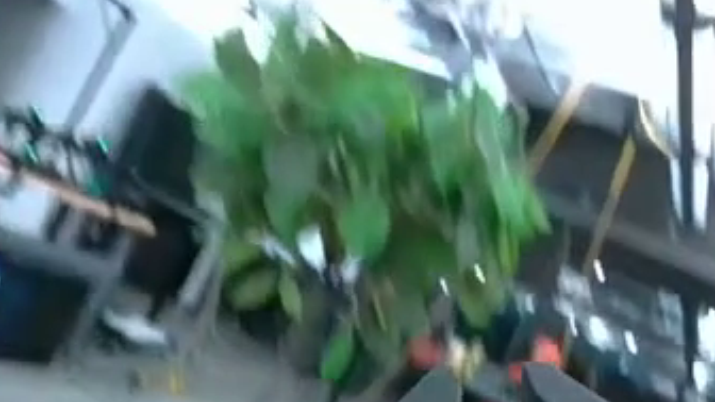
Operator: What is the distance between the camera and the spot at (x=233, y=145)? (Unit: cm) A rough figure will do.
Robot: approximately 41cm
Operator: What's the camera's distance to the spot at (x=684, y=343)? (Unit: cm) A rough figure will do.
Robot: approximately 361cm
Operator: Find the distance between the spot at (x=369, y=3) and the camera. (Unit: cm) A rough figure will do.
Robot: approximately 438cm
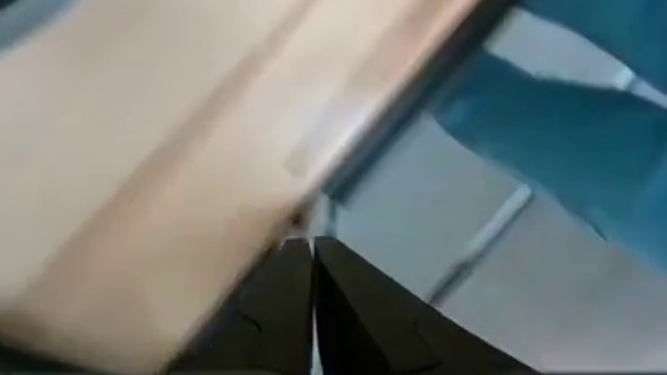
Operator: What is the distance between the camera and the spot at (x=112, y=184)? (Unit: cm) A rough figure will do.
Robot: approximately 19cm
Operator: What's the camera's distance to the spot at (x=224, y=276)? (Unit: cm) A rough figure will do.
Robot: approximately 23cm
Operator: Find the distance between the spot at (x=0, y=327) and the camera. (Unit: cm) A rough figure will do.
Robot: approximately 20cm
